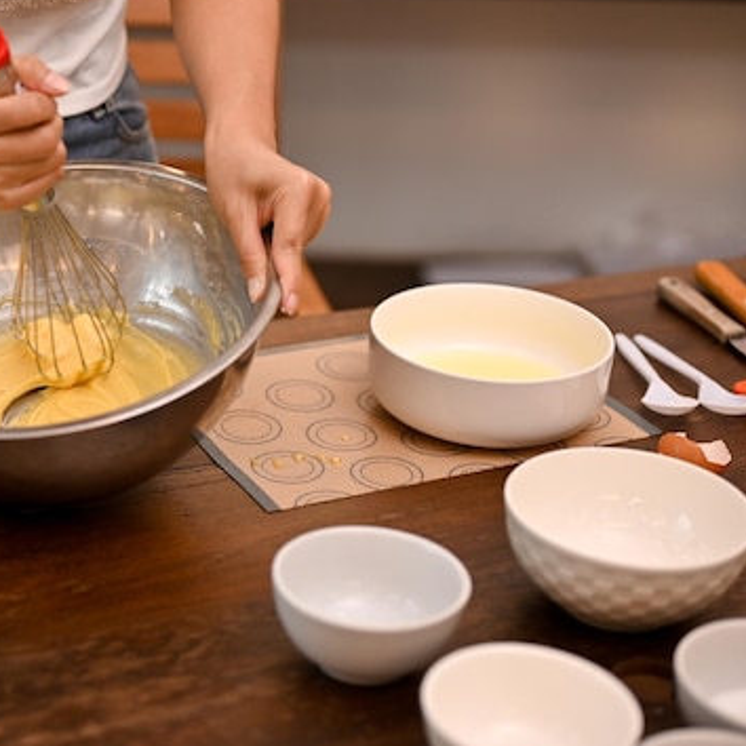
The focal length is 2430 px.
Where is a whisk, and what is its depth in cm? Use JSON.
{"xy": [53, 262], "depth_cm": 155.8}
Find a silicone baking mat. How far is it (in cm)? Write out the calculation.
Pixel: (348, 433)
Edges: (201, 433), (656, 433)
Apparent span = 656 - 201 = 455 px
Real span ~ 28.7 cm
Depth = focal length * real span / apparent span = 2430 * 28.7 / 455 = 153.3 cm
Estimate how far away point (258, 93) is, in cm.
162.7
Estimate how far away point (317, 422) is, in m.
1.551
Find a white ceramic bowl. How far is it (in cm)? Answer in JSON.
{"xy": [626, 534], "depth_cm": 140.0}
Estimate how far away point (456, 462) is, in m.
1.508
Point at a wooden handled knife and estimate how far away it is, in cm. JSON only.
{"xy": [723, 327], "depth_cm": 166.6}
